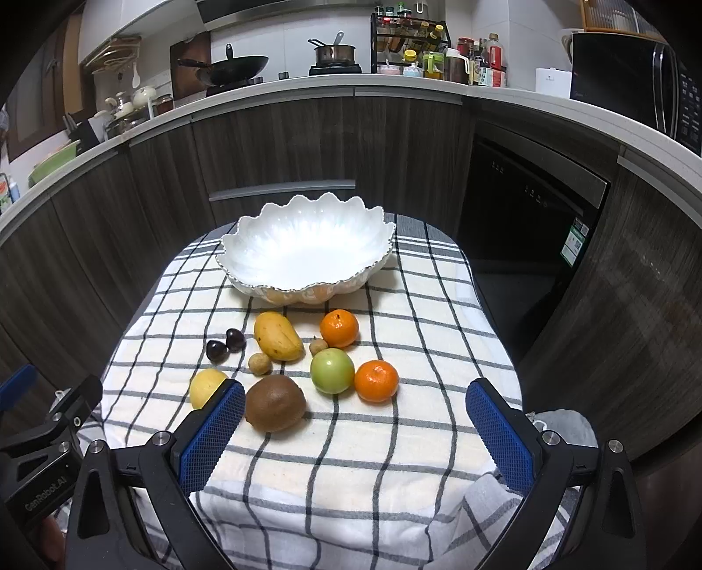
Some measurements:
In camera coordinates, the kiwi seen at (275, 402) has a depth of 228 mm.
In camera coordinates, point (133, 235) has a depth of 860 mm.
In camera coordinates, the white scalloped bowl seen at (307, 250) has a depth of 477 mm.
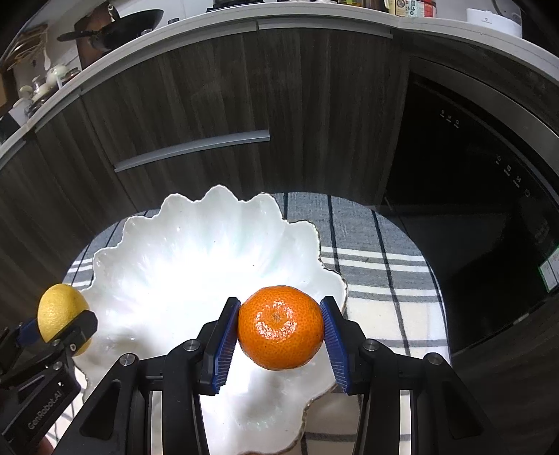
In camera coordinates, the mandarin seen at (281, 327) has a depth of 88 mm.
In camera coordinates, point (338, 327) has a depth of 81 mm.
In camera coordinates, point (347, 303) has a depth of 221 mm.
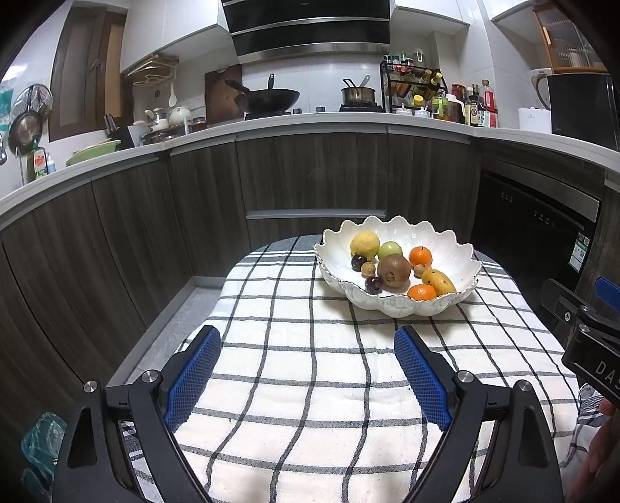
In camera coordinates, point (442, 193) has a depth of 824 mm.
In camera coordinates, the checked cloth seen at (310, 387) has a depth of 237 mm.
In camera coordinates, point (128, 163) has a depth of 674 mm.
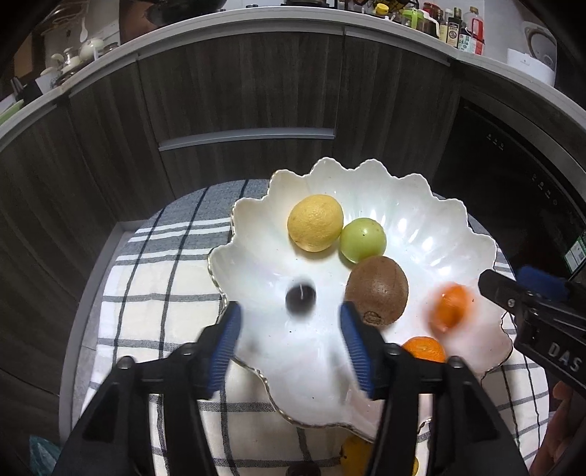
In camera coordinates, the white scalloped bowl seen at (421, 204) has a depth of 242 mm.
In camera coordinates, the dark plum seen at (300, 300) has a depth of 205 mm.
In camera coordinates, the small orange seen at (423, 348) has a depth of 138 mm.
